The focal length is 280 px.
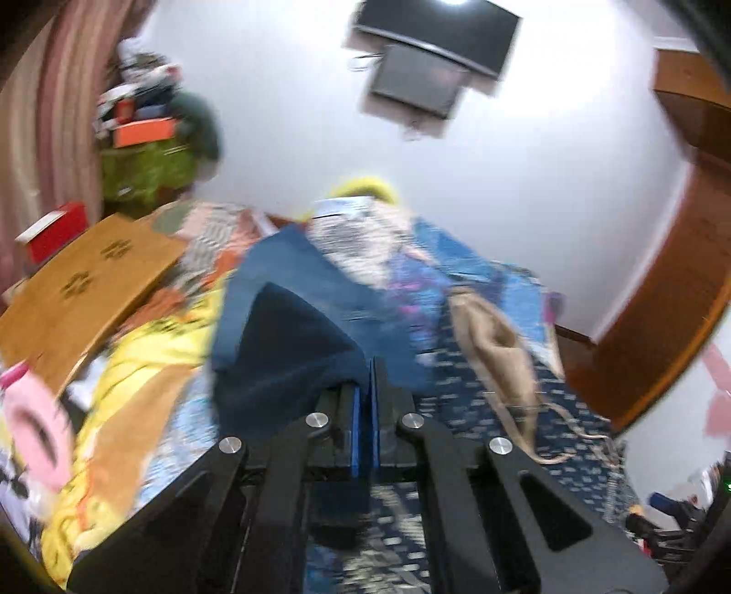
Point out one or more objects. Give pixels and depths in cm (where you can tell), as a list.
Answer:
- yellow blanket [150,347]: 26.7 cm
- navy sleeve [292,347]
- bed [501,283]: 71.6 cm
- wooden board [87,292]
- drawstring [569,420]: 31.7 cm
- beige hood [493,338]: 40.2 cm

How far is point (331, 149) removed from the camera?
4.099ft

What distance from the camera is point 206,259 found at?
2.282 feet

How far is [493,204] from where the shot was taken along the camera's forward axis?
1.35 meters

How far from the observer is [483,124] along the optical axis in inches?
43.73

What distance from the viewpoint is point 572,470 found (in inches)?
10.08

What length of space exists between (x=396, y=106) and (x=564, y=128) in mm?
938

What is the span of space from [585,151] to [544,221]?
0.53 metres

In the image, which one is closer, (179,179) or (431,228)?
(431,228)

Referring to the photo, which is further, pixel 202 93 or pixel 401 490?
pixel 202 93

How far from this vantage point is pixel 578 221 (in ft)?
4.37

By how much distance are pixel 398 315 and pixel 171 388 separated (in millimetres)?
318

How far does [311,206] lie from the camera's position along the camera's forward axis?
4.680 ft

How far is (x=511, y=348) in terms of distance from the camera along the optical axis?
0.37m

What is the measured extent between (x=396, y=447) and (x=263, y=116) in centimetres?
152.5

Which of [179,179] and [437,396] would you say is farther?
[179,179]

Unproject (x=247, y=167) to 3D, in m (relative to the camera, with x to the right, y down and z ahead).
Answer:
(-0.635, -0.685, 1.298)

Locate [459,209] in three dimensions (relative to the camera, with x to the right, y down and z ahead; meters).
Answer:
(0.496, -0.457, 1.389)
